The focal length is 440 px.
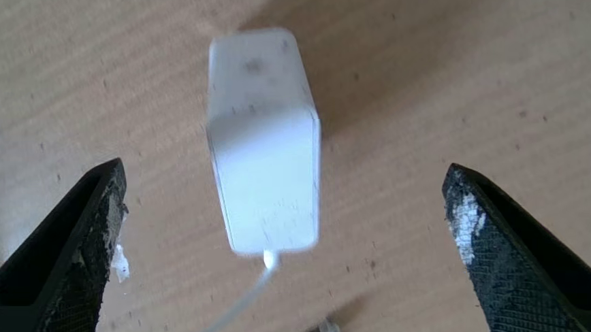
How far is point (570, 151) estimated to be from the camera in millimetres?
191

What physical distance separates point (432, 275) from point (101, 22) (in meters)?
0.177

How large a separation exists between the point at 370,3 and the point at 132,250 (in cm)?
13.9

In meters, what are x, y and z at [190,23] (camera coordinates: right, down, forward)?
(-0.037, -0.050, 0.156)

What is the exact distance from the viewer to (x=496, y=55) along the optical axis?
172 mm

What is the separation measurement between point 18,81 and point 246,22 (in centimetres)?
8.8

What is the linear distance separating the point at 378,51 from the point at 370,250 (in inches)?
3.45

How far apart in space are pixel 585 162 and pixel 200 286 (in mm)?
173

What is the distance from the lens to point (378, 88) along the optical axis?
0.172m

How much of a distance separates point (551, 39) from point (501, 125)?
34 millimetres

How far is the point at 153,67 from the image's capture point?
0.527 feet

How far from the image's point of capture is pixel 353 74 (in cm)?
16.9

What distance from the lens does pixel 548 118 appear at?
18.4 cm

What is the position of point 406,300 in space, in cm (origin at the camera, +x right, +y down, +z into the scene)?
(5.3, 6.5, 21.7)

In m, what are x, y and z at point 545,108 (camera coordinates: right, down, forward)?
(0.095, -0.022, 0.183)

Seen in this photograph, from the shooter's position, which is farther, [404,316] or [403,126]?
[404,316]

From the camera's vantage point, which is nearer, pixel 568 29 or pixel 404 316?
pixel 568 29

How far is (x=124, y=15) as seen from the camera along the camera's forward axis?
0.152 m

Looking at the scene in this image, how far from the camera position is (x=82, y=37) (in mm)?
153

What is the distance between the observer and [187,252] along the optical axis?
19.4 centimetres
